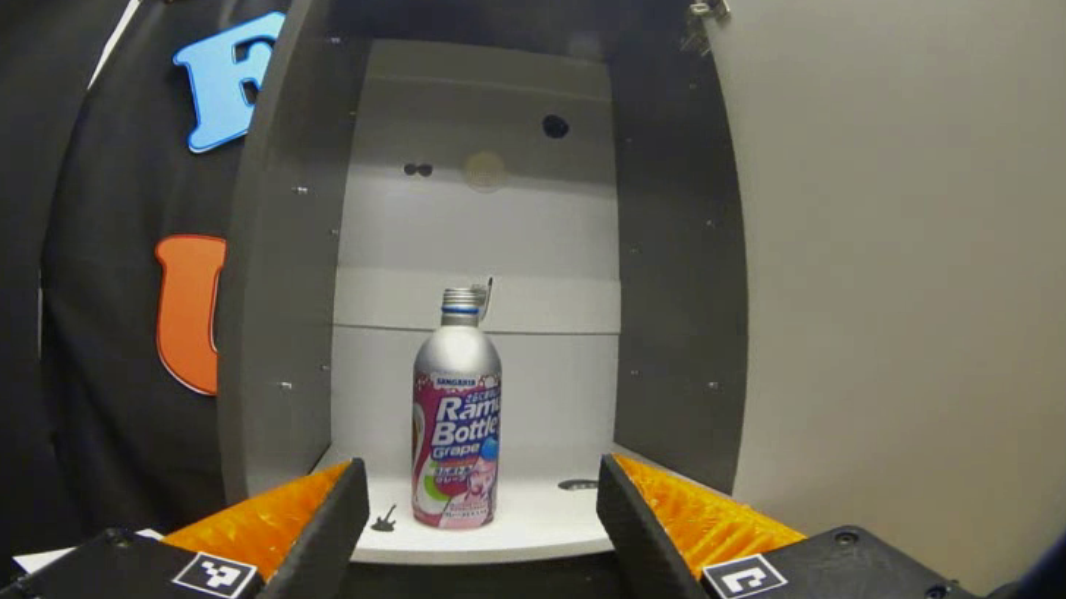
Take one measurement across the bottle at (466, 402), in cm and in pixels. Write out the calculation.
Physical span ≈ 5.5 cm
Edges: (413, 402), (498, 403)
Apparent span = √((498 - 413)² + (403 - 402)²) = 85 px
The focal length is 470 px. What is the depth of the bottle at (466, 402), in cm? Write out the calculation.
Distance from the camera = focal length × physical span / apparent span = 470 × 5.5 / 85 = 30.4 cm
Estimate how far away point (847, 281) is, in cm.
22.8
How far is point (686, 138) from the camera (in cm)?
42.7
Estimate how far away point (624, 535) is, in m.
0.11
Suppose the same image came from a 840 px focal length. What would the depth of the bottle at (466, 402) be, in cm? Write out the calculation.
Distance from the camera = focal length × physical span / apparent span = 840 × 5.5 / 85 = 54.4 cm
